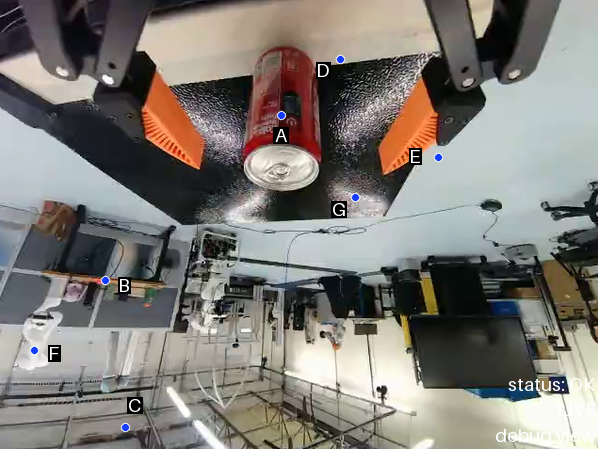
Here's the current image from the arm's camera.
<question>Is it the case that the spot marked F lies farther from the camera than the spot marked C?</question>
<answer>No.</answer>
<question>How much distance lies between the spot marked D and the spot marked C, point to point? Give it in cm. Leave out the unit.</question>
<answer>953.8</answer>
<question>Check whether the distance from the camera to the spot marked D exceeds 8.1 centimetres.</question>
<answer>Yes.</answer>
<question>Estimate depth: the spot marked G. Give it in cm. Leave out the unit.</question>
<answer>41.2</answer>
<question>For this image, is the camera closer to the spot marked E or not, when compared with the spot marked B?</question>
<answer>Yes.</answer>
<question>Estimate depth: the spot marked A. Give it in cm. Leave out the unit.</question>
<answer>14.3</answer>
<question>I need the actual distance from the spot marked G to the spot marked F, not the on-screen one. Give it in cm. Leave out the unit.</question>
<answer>272.4</answer>
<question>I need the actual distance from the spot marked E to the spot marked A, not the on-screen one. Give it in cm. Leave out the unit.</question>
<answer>169.5</answer>
